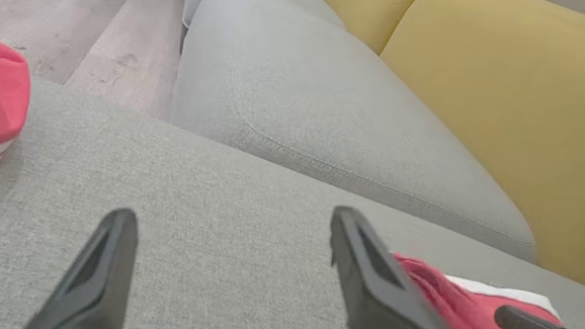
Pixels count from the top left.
Looking at this photo, would you say the surface at (6, 264) is nearer to the camera than the surface at (331, 297)?
Yes.
Looking at this photo, would you say the surface at (133, 69) is nearer to the camera than the surface at (528, 30)?
No.
Looking at this photo, would you say the surface at (193, 326) is nearer to the camera than the surface at (285, 242)?
Yes.
Give the depth of the surface at (12, 112) relative to the camera. In m, please. Tell me briefly.
Around 0.262 m.
If I drew a straight line from the surface at (12, 112) to the surface at (133, 69), how long would it be in m? Tell me briefly.
It's about 1.284 m.
